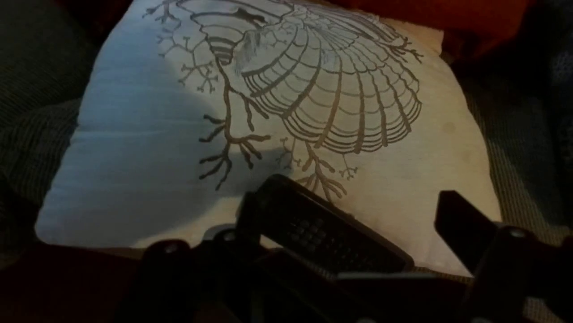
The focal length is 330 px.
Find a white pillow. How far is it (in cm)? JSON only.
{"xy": [134, 134], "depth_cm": 26.4}
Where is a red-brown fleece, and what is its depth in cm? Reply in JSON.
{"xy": [469, 18], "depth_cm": 42.8}
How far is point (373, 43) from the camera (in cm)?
34.4
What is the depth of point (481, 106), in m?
0.587
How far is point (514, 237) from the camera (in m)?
0.112
